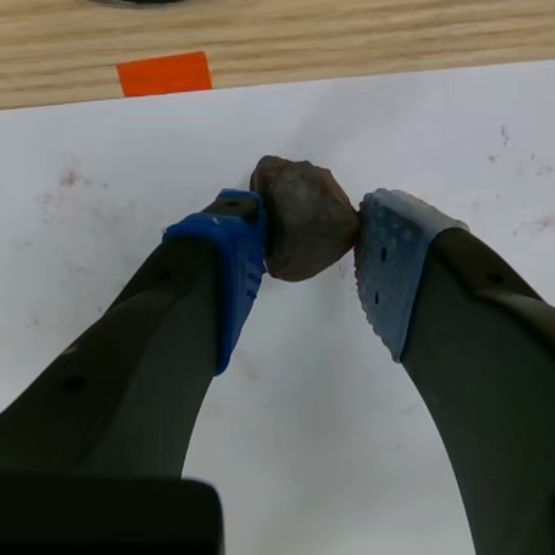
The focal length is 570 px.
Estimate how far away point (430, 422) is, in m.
0.153
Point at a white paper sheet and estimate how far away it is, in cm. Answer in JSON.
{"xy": [516, 153], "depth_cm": 13.0}
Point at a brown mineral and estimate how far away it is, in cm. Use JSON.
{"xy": [302, 222], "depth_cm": 13.1}
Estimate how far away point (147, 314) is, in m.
0.088
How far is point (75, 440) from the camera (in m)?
0.066
